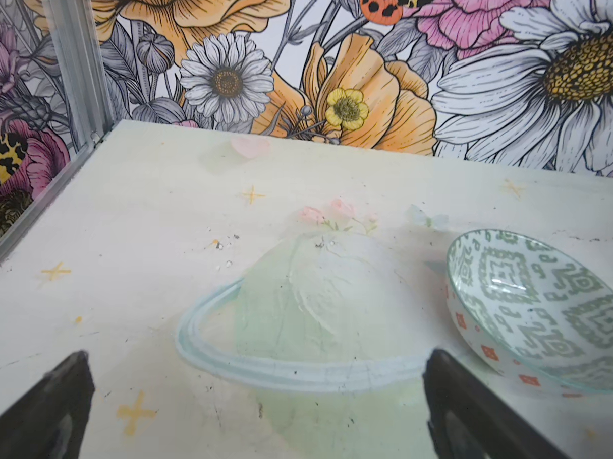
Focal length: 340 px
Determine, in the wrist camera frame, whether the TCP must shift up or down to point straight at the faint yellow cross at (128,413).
down

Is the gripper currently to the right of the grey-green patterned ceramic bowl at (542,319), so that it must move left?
no

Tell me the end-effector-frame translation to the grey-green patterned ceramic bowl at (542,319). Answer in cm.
22.5 centimetres right, 12.5 centimetres down, 12.8 centimetres forward

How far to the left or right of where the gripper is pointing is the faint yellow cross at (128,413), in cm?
8.0 centimetres left

